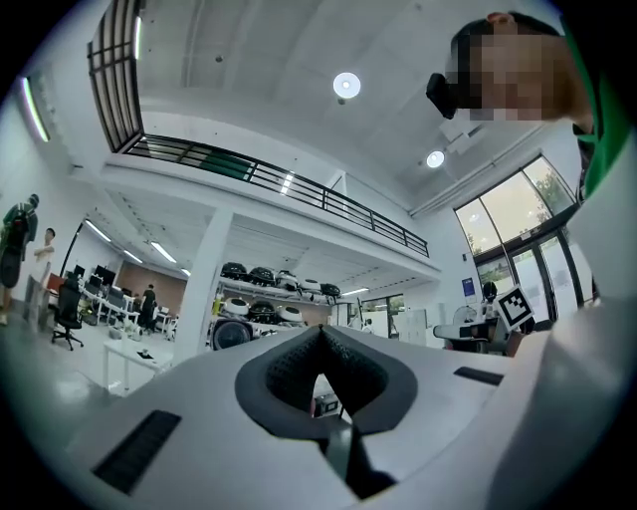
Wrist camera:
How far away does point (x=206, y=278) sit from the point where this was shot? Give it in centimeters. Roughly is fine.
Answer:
Around 134 cm.
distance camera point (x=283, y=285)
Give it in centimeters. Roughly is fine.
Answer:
Around 180 cm.
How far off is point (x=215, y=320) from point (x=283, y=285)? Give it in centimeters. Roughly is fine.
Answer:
Around 85 cm.
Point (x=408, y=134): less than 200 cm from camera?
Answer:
No.
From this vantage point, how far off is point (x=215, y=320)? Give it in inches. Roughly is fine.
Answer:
Around 51 in.
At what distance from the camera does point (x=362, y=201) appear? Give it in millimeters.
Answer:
Around 3801 mm.
